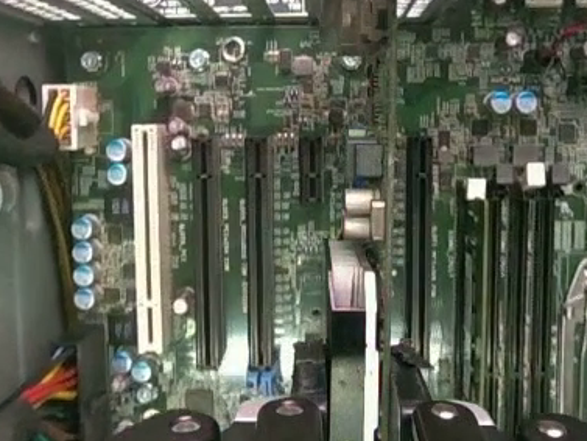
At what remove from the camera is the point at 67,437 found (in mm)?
230

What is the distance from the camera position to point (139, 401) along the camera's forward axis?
254mm

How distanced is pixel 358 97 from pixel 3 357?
0.156 metres

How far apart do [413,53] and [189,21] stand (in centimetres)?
8.6

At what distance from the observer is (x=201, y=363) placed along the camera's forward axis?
9.82 inches

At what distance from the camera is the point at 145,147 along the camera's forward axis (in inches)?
9.07

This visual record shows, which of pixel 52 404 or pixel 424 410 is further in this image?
pixel 52 404

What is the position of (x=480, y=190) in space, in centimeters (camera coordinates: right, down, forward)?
(6.7, -1.1, 21.5)

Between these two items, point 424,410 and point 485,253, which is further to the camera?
point 485,253

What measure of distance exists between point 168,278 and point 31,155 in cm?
7.5

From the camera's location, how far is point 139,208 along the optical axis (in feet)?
0.763

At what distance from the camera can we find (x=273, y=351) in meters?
0.249

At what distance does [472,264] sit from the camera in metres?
0.236

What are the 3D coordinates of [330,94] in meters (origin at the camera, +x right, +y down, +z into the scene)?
(0.015, -0.049, 0.234)

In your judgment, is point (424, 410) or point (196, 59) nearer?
point (424, 410)

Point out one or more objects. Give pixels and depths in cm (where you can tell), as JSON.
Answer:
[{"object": "gpu", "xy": [352, 306]}, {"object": "motherboard", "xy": [499, 102], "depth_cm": 22.0}]

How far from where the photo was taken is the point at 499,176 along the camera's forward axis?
0.215 m

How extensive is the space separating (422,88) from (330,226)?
6.4cm
